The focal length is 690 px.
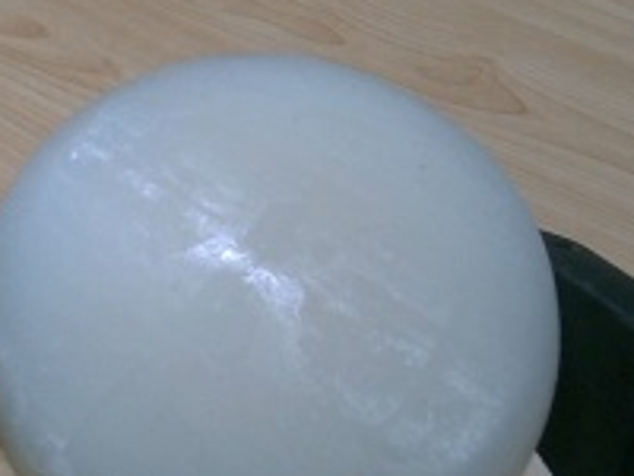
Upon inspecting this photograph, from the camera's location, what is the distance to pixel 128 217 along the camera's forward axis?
7.0 centimetres

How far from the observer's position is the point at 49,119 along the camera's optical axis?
0.745 ft

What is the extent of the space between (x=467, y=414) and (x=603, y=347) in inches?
0.83

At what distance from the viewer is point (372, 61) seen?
25.3 centimetres

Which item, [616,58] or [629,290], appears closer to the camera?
[629,290]

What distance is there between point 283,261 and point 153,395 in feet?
0.061

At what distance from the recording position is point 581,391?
0.086m

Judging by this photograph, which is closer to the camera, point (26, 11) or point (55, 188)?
point (55, 188)

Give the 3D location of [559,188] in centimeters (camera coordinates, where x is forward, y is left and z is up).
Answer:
(22.7, -7.2, 1.5)

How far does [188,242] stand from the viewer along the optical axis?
70 mm

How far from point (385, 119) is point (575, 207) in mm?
157

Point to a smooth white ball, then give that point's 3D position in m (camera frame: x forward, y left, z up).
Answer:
(261,337), at (0.067, 0.006, -0.010)

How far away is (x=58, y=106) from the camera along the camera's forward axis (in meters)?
0.230

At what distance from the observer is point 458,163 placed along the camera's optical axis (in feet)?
0.269

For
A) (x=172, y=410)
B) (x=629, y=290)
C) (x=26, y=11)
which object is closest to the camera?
(x=172, y=410)

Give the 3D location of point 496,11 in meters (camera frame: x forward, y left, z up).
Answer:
(0.272, -0.065, 0.084)

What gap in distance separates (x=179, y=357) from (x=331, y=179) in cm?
2.5

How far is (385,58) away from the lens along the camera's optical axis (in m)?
0.254
